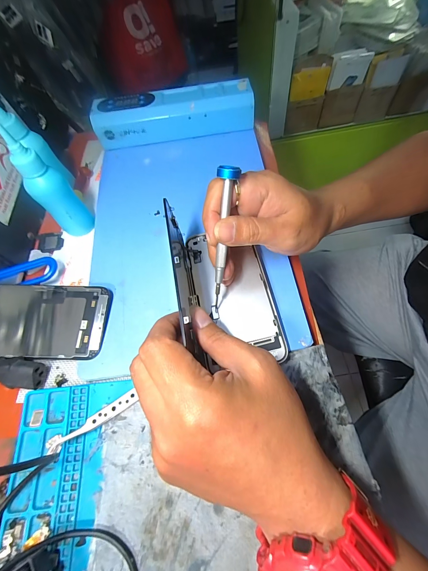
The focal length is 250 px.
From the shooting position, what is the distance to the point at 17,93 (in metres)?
0.290

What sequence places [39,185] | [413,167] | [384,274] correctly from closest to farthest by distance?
[39,185], [413,167], [384,274]

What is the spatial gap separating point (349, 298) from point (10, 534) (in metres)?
0.520

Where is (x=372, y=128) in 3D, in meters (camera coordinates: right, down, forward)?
(0.566, -0.557, 0.848)

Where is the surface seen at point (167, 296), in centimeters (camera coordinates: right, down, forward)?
(-4.6, 1.0, 26.0)

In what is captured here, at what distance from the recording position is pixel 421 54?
678mm

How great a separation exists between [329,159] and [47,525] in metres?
1.127

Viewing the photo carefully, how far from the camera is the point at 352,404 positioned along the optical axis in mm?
889

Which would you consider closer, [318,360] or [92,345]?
[318,360]

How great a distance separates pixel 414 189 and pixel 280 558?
0.344 m

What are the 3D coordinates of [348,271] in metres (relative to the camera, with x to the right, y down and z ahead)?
(0.265, -0.029, 0.482)

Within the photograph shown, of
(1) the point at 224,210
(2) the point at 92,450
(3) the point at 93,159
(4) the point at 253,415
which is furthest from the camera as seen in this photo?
(3) the point at 93,159

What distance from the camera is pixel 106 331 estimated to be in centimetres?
24.8

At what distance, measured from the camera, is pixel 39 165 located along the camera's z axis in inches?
9.11

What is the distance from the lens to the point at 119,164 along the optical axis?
34.3cm

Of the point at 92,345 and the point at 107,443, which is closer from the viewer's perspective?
the point at 107,443

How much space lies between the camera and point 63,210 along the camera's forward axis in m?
0.265

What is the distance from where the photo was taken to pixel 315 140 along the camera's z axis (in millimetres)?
860

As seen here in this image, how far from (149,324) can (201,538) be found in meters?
0.161

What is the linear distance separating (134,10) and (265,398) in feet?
5.128

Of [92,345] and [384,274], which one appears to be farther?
[384,274]

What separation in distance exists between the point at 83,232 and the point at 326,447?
12.58 inches

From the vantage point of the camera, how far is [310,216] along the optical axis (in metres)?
0.201
